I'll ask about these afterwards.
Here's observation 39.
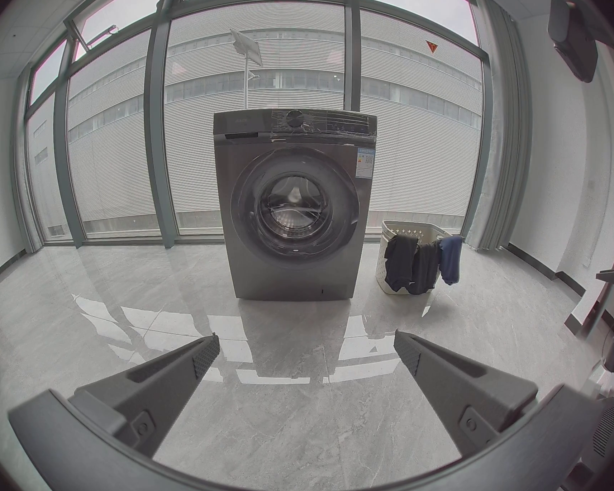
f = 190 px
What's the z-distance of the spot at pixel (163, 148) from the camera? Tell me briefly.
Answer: Looks like 113.2cm.
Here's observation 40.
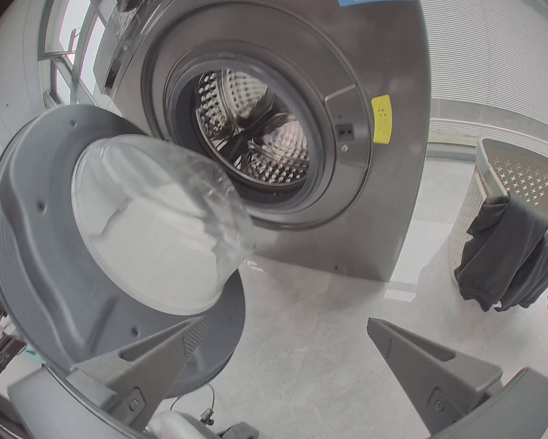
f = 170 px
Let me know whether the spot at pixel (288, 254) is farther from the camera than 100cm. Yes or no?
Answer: no
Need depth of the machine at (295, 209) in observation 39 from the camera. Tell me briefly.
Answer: Somewhere near 70.1cm.
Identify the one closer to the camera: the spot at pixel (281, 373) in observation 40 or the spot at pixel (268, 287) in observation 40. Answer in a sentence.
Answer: That would be the spot at pixel (281, 373) in observation 40.
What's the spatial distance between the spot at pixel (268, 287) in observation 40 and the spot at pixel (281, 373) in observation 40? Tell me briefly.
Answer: Around 29.5cm.
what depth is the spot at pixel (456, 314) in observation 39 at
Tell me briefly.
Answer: About 79.9cm from the camera.
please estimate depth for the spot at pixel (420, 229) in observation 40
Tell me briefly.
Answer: Close to 50.7cm.
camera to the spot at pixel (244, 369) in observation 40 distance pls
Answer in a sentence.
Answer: It's roughly 44.4cm from the lens.
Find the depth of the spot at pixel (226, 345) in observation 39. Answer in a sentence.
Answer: The camera is 65.0cm from the spot at pixel (226, 345) in observation 39.
